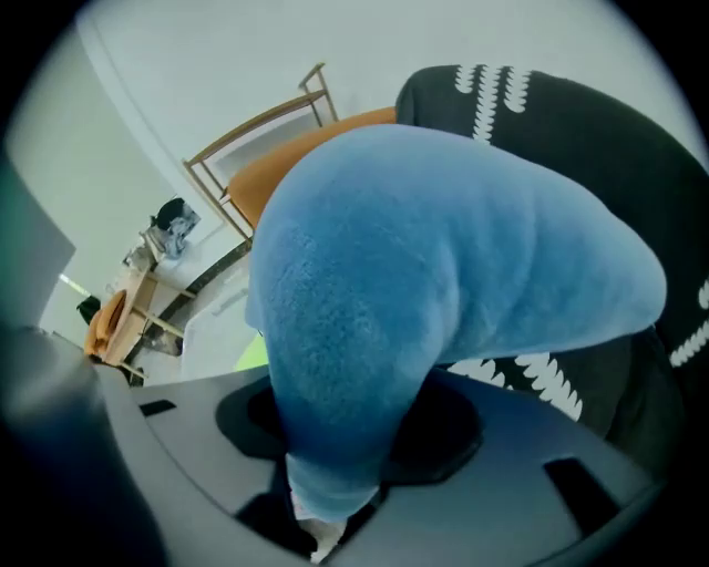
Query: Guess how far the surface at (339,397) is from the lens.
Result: about 74 millimeters
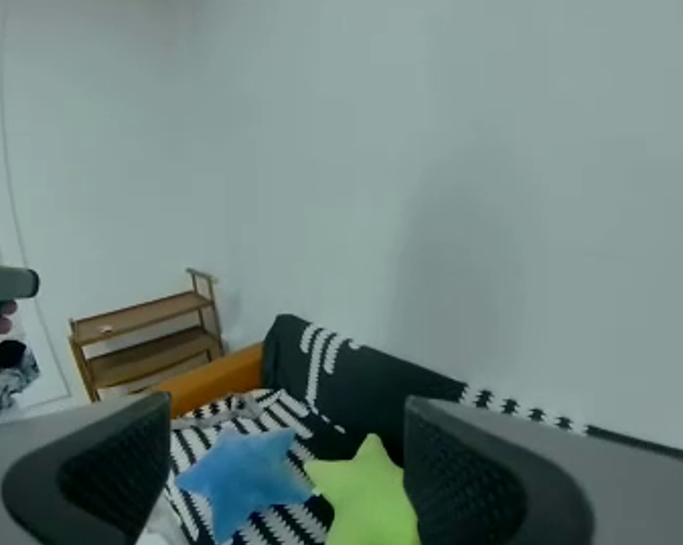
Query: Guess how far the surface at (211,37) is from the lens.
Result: about 1110 millimeters
